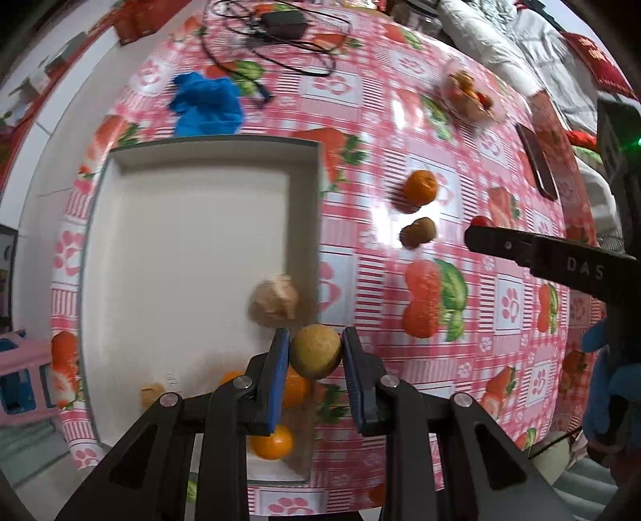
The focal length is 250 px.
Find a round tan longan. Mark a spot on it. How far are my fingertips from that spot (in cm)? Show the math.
Where the fingertips would meet: at (314, 337), depth ≈ 13.1 cm
Round tan longan: at (316, 356), depth ≈ 9.9 cm
Ahead = object depth - fingertip depth = 9.9 - 13.1 = -3.2 cm
Right of the fingertips ≈ 0.1 cm
Down from the fingertips ≈ 0.0 cm
Distance = sqrt(ahead^2 + right^2 + down^2) = sqrt((-3.2)^2 + 0.1^2 + 0.0^2) = 3.2 cm
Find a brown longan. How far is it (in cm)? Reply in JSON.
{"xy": [418, 232], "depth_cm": 20.7}
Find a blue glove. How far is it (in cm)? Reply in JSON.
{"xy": [206, 102], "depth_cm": 19.3}
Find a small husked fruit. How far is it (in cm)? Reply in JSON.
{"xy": [151, 394], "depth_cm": 14.7}
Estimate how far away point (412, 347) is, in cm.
21.0
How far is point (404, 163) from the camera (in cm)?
23.3
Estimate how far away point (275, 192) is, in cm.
20.5
